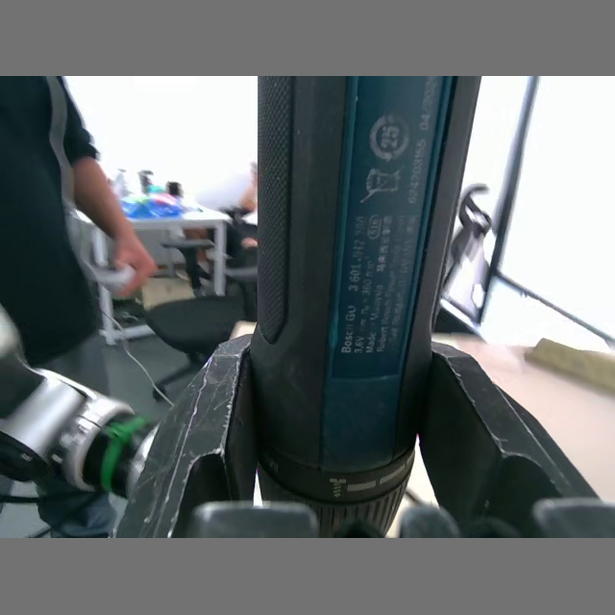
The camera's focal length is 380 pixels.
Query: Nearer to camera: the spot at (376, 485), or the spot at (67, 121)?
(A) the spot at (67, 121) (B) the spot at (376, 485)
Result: B
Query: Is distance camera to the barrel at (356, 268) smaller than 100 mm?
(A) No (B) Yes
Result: B
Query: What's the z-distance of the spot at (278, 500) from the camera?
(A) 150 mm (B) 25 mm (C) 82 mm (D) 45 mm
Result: C
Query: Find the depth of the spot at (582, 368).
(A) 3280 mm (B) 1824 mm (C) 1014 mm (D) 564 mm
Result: D
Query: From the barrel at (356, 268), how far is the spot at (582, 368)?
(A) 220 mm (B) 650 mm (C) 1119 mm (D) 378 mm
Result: B
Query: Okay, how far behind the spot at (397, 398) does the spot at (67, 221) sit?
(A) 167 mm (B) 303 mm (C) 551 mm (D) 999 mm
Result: C
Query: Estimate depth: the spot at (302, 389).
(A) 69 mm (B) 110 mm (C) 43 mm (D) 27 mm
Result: A
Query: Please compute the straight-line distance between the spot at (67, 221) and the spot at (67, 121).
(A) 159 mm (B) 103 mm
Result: A
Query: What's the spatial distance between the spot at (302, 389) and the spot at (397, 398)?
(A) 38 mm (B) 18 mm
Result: B
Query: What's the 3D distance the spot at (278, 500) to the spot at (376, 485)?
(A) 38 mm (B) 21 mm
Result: B
